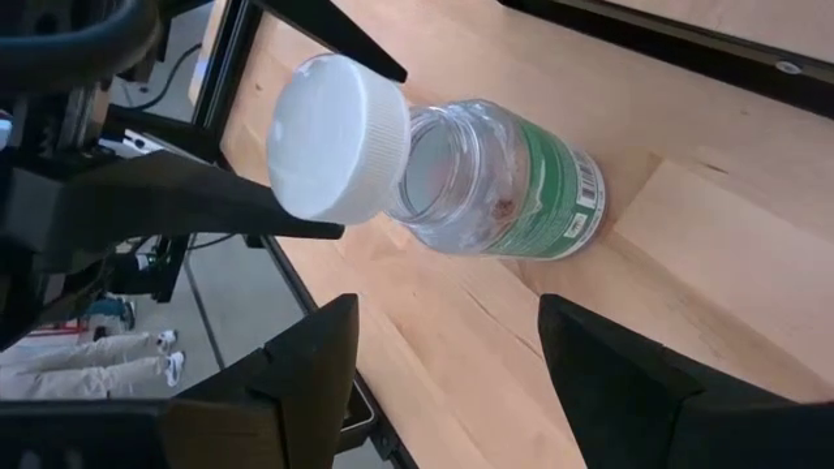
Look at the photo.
Determine whether the bottle is within 0.1 meters of the end-effector fingertips.
Yes
What is the lateral distance, with direction, from the gripper tips to the green label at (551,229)?
Right by 0.048 meters
What advance is still needed to bring the fingertips level with the green label?
Approx. 0.072 meters
